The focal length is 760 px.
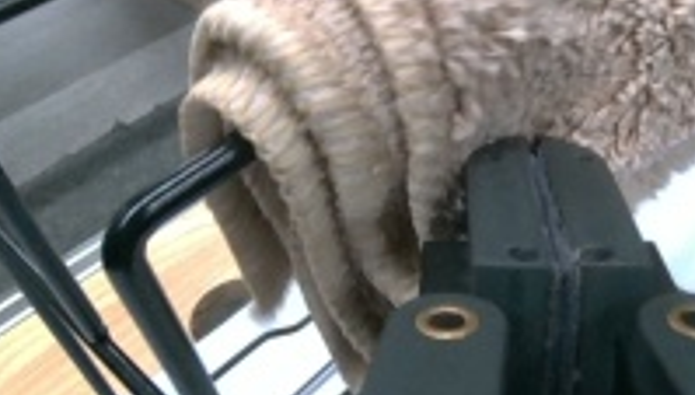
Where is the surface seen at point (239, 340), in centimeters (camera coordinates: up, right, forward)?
(-7.0, -5.2, 39.0)

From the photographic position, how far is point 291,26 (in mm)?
115

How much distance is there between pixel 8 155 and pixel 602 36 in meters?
1.516

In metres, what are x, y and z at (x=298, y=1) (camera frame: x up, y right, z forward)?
(0.030, -0.007, 0.118)

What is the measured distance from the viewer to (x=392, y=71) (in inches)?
4.48

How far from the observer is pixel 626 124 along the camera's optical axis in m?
0.130

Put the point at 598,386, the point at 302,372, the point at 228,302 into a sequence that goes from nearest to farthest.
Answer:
the point at 598,386, the point at 302,372, the point at 228,302

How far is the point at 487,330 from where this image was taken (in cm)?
6.6

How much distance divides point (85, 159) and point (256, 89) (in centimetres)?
142.1

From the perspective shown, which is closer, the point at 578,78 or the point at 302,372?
the point at 578,78

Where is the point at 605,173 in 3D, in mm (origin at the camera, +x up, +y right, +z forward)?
(3, 34, 96)

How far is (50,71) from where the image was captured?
1.668 m

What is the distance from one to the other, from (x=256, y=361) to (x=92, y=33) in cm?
154.3

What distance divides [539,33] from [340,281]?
0.053 meters

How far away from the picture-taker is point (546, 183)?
0.096 m

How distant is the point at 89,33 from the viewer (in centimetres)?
176.4

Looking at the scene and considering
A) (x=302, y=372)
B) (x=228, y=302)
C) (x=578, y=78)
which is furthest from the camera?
(x=228, y=302)

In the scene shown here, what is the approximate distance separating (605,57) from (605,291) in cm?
6.3

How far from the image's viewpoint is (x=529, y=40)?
118 mm

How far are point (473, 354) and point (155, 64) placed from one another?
65.69 inches

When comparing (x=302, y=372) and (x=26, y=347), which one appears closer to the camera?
(x=302, y=372)

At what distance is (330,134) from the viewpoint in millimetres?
115
